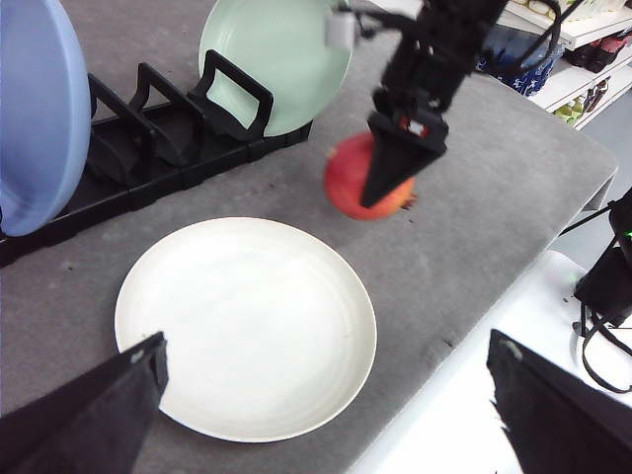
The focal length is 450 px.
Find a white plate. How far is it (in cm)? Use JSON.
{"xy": [264, 315], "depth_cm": 38.2}
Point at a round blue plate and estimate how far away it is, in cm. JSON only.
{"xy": [44, 99], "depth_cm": 32.9}
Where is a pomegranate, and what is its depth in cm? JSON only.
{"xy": [350, 158], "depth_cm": 40.7}
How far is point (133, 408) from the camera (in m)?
0.10
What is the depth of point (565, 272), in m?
0.55
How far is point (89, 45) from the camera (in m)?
0.60
